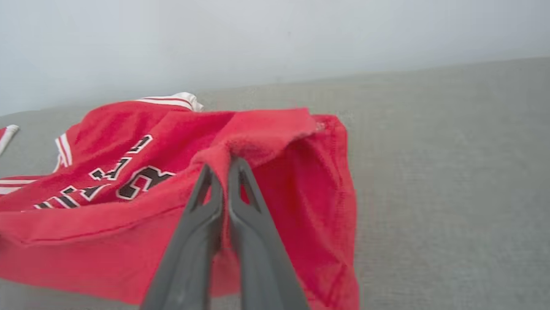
Query: 40 centimetres — is the spot at (389, 298) closer than that to the camera?
Result: yep
Query: Compute the depth of the spot at (541, 266) in camera coordinates. (in centimetres)
Result: 22.5 centimetres
Query: What's the range from the camera to the spot at (324, 261) (centimetres)?
Result: 23.0 centimetres
Query: the depth at the spot at (403, 238) (centimetres)?
Result: 24.8 centimetres
Query: How far is the spot at (126, 10) from where the picture was taken (centimetres)?
Result: 47.5 centimetres
Query: How far off is the spot at (547, 220) from whoever took this picture (centimetres)?
Result: 24.4 centimetres
Query: distance from camera to the spot at (487, 296) (centimetres)?
Result: 21.8 centimetres
